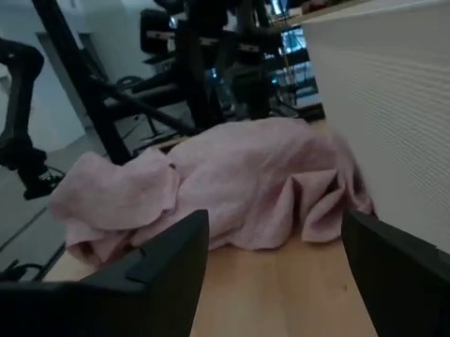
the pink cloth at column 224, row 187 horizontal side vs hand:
left
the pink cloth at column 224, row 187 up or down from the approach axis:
down
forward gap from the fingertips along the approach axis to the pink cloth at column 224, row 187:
24 centimetres
